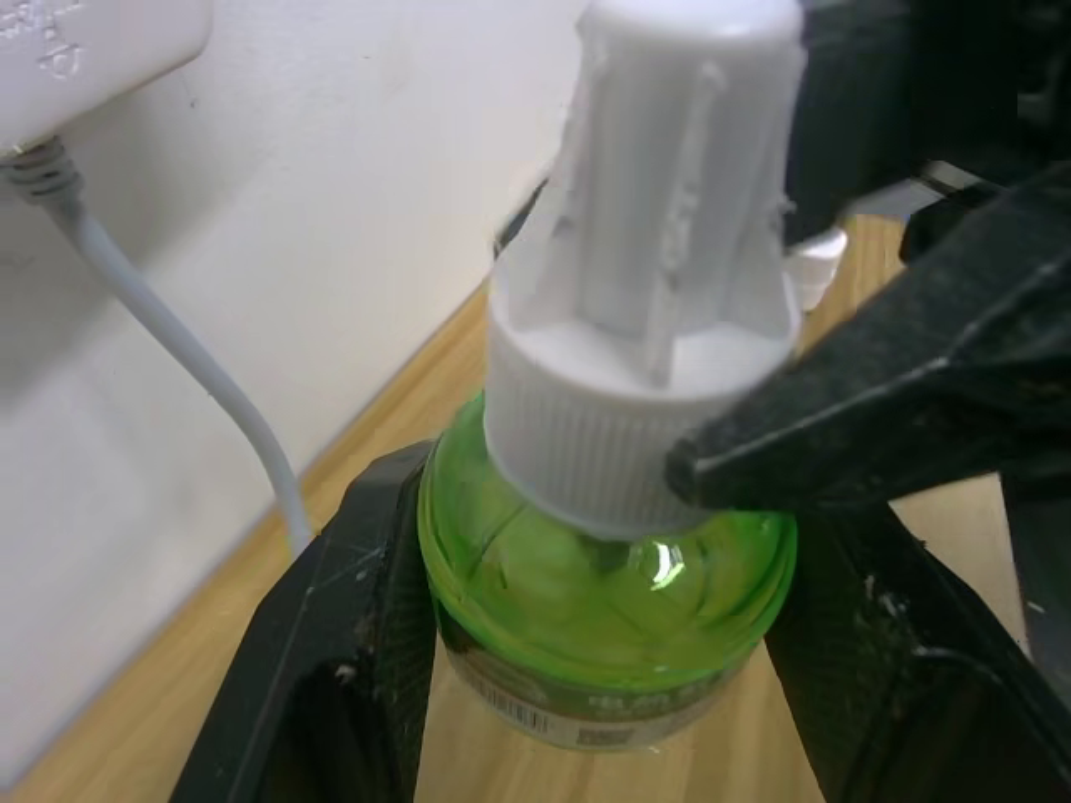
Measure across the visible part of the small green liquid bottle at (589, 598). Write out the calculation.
True size ≈ 3.6 cm
Edge pixels: (419, 532), (745, 659)
Size in pixels = √((745 − 419)² + (659 − 532)²) = 350 px
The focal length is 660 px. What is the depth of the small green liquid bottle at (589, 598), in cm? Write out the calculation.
Distance from the camera = focal length × true size / size in pixels = 660 × 3.6 / 350 = 6.8 cm
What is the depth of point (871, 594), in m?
0.061
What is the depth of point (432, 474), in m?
0.072
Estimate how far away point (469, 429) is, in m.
0.073
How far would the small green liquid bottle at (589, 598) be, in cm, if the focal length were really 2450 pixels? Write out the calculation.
Distance from the camera = focal length × true size / size in pixels = 2450 × 3.6 / 350 = 25.2 cm
